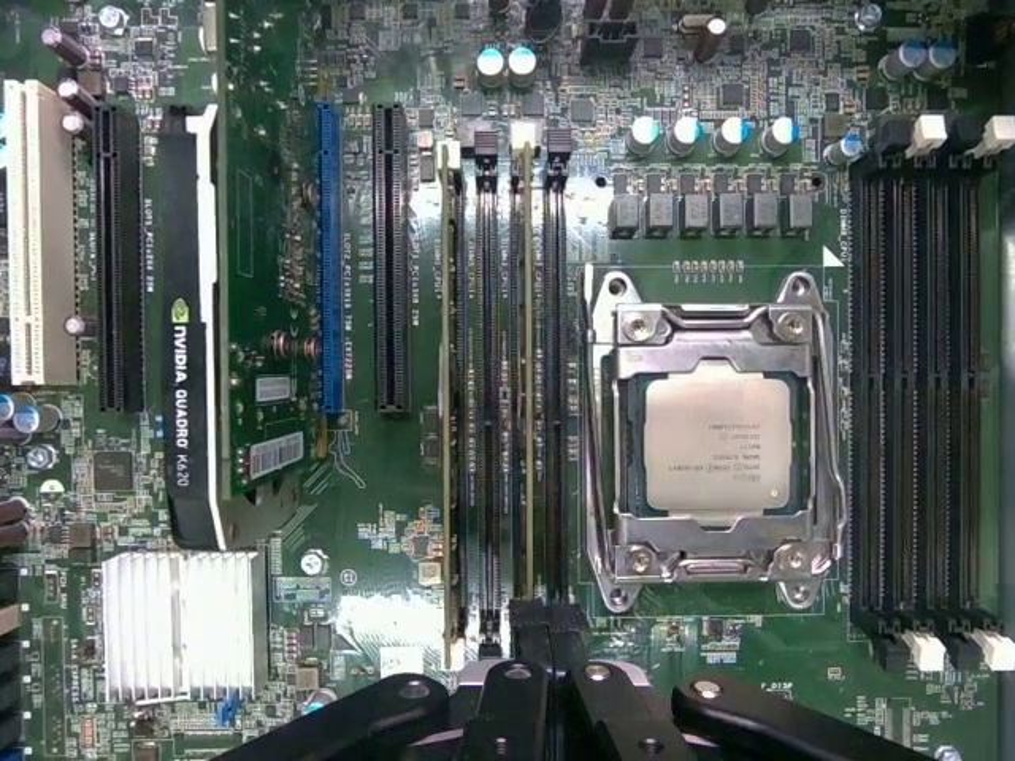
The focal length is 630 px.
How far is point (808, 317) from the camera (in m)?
0.186
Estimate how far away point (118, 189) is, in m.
0.182
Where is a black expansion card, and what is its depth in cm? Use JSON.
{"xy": [189, 317], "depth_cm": 12.1}
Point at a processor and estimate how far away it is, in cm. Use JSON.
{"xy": [698, 444], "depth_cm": 18.4}
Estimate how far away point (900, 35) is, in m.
0.190
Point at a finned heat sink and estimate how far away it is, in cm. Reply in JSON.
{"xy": [180, 623], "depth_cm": 18.1}
